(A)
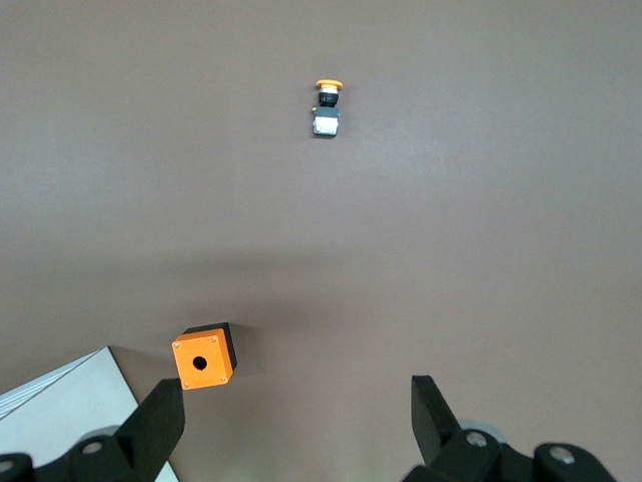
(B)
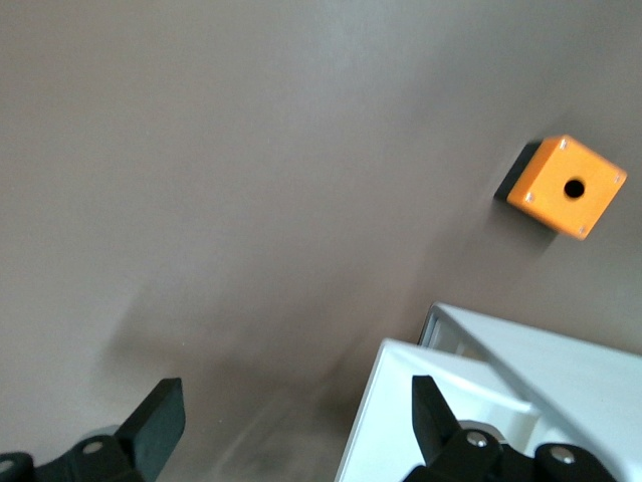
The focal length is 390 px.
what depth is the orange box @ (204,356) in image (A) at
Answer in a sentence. The depth is 58.4 cm.
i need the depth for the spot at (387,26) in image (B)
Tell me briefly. 40.3 cm from the camera.
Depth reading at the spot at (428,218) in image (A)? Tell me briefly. Maybe 61.0 cm.
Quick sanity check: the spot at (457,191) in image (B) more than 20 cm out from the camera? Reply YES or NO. YES
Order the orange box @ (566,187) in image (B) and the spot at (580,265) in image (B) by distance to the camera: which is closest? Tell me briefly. Should be the orange box @ (566,187) in image (B).
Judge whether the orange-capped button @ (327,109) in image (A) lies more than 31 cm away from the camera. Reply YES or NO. YES
